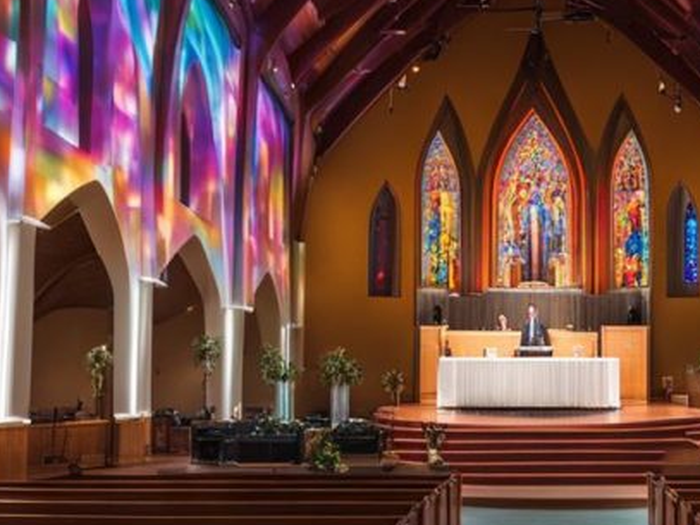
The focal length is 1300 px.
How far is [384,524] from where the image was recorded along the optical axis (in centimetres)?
688

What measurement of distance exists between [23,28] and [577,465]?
9.23m

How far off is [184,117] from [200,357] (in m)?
3.40

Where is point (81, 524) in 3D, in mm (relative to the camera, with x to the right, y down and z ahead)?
(-1226, 1206, 6358)

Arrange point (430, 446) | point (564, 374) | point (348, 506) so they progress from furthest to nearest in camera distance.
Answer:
1. point (564, 374)
2. point (430, 446)
3. point (348, 506)

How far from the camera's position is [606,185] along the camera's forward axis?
1069 inches

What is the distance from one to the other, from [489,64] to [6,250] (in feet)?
56.3

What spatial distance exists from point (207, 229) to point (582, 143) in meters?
10.8

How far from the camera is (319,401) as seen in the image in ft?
89.5

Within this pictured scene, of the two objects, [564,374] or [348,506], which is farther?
[564,374]

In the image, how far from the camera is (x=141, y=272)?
1602 cm

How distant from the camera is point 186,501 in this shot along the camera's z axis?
25.3ft

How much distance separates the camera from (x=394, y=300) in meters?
27.6

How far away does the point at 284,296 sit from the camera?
83.8 feet

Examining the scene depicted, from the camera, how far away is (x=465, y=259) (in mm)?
27582

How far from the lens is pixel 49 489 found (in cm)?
820

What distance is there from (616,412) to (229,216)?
23.4ft

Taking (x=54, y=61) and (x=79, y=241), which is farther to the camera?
(x=79, y=241)

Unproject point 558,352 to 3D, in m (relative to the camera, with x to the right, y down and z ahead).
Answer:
(4.10, 1.77, 25.44)

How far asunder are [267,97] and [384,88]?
14.9 ft

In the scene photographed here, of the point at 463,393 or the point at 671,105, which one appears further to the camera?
the point at 671,105

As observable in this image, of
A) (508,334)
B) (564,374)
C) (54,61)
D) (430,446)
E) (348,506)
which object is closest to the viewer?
(348,506)

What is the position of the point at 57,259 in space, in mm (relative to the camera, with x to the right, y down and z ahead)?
(-4978, -90, 23312)
